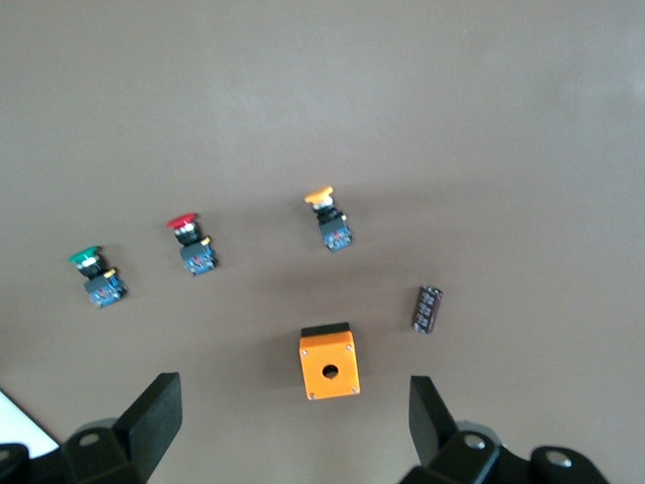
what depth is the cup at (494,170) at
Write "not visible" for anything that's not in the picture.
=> not visible
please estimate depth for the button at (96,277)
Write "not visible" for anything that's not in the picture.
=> 514 mm.
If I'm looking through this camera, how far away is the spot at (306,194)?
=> 523 mm.
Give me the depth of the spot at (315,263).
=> 547 mm.
